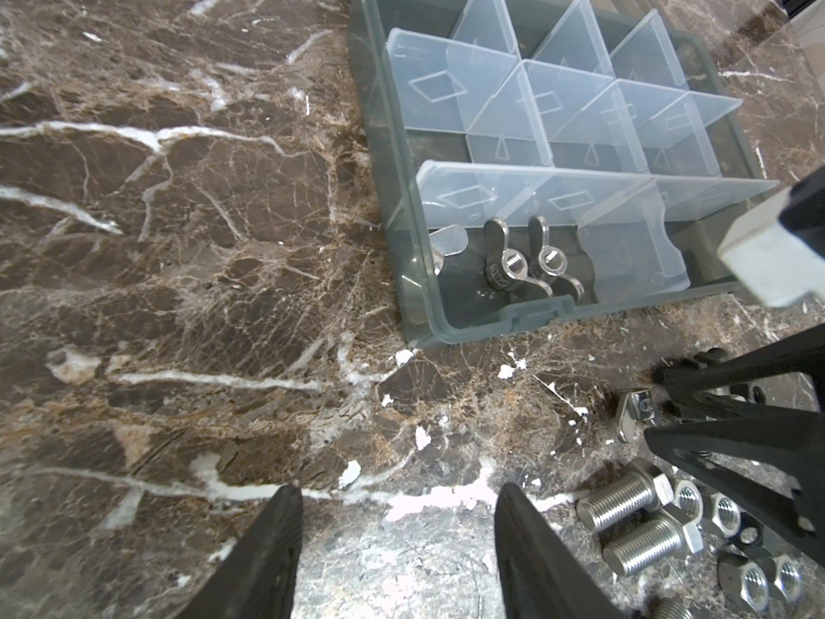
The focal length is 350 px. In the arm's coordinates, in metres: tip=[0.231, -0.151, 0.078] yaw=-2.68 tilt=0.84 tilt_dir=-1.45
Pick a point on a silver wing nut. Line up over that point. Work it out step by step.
Silver wing nut: at (638, 415)
Where the gripper would land: (342, 474)
Gap right in the picture ≈ 0.177 m
Gap up in the picture ≈ 0.025 m
Picture right, in the arm's axes = (cos(yaw), sin(yaw)) = (cos(-2.68), sin(-2.68)) = (-0.895, -0.445)
Picture up, in the arm's axes = (-sin(yaw), cos(yaw)) = (0.445, -0.895)
Move = gap right · picture right + gap up · picture up = 0.177 · (-0.895, -0.445) + 0.025 · (0.445, -0.895) = (-0.147, -0.101) m
Goal = tip + move = (0.231, -0.151) + (-0.147, -0.101) = (0.084, -0.252) m
Distance to move = √((-0.147)² + (-0.101)²) = 0.178 m
Lined up already (within 0.02 m)? 0.178 ≥ 0.02, so no
